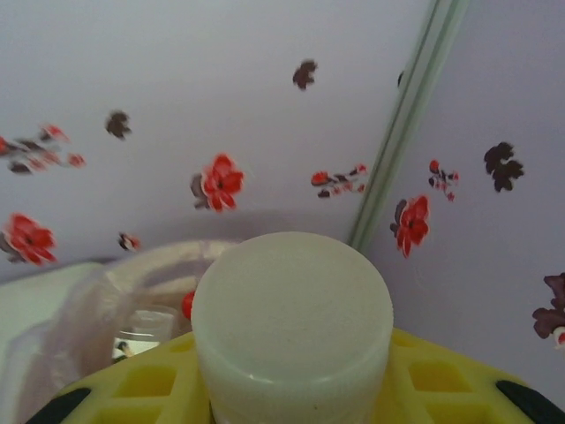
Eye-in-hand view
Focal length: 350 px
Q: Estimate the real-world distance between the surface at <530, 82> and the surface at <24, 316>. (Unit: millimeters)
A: That's roughly 707 mm.
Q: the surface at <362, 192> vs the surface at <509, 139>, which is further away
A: The surface at <362, 192> is further away.
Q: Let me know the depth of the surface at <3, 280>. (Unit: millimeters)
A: I'd estimate 613 mm.
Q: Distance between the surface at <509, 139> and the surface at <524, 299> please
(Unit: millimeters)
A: roughly 177 mm
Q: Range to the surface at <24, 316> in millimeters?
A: Around 492 mm.
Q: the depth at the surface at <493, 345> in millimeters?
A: Depth: 414 mm.
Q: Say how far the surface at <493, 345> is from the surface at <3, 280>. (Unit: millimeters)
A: Just about 787 mm.
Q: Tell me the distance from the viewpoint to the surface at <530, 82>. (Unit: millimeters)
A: Somewhere near 353 mm.
